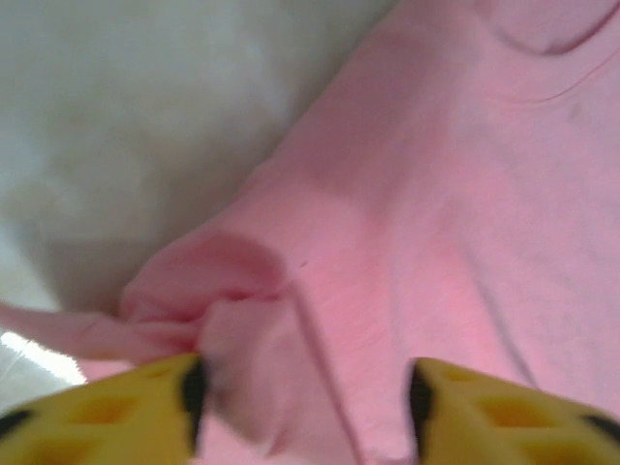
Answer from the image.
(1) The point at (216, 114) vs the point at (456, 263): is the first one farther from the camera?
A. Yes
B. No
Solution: B
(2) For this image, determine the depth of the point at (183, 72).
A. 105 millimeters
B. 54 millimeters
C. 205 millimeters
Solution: A
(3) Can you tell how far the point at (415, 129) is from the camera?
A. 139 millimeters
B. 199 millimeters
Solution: A
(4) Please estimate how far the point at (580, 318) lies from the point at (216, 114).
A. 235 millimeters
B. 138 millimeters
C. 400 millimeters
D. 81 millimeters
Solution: A
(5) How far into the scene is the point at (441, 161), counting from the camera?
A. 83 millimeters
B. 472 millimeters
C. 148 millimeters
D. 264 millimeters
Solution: C
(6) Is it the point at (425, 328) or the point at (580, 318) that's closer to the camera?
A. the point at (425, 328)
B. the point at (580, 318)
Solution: A
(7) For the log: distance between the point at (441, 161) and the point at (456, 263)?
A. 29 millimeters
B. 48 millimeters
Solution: B
